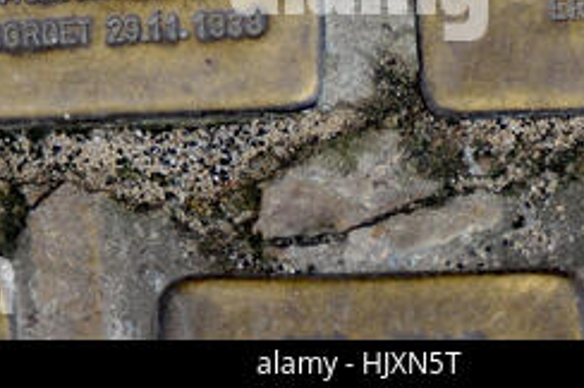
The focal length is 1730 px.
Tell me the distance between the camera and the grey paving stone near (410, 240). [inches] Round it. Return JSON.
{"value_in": 15}
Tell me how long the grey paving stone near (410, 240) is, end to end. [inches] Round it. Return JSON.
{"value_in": 2}
